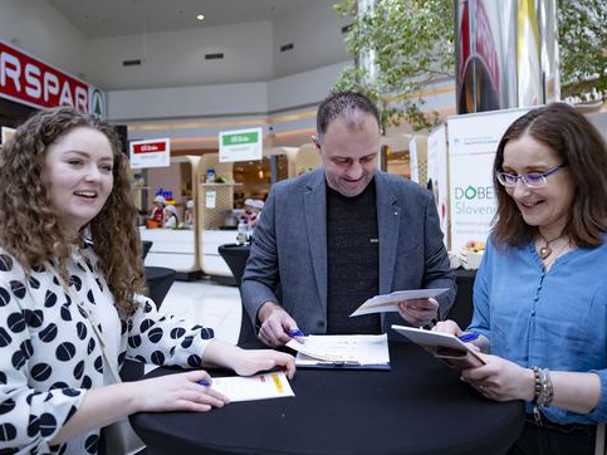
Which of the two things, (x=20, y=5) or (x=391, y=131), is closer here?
(x=20, y=5)

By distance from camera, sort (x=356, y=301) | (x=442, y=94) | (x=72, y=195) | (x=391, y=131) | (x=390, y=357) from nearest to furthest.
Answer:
(x=72, y=195) < (x=390, y=357) < (x=356, y=301) < (x=442, y=94) < (x=391, y=131)

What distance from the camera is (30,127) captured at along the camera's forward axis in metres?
1.24

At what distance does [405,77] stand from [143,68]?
12.2 meters

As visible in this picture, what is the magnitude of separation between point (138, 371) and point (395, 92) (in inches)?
231

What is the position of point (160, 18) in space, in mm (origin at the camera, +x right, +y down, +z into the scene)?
(-4231, -6175, 15917)

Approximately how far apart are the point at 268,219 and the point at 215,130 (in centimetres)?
1522

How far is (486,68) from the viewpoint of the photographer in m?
3.92

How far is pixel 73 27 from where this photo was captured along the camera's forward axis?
51.7ft

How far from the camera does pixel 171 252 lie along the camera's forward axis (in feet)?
32.1

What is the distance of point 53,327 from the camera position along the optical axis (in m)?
1.13

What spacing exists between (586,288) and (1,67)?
38.4 ft

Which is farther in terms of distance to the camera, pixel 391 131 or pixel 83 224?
pixel 391 131

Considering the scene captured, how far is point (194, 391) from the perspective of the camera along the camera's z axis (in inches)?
42.5

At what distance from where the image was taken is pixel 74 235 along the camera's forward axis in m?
1.33

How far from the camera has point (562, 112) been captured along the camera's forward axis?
4.37 ft

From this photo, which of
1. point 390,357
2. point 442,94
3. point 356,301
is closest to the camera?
point 390,357

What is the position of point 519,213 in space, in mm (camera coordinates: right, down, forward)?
(579, -39, 1467)

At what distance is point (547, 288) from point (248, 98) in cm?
1582

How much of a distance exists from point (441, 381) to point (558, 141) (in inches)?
24.8

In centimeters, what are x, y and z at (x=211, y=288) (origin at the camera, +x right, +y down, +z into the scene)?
(-148, 98, 871)

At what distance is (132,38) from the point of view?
55.7ft

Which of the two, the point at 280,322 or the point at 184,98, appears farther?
the point at 184,98
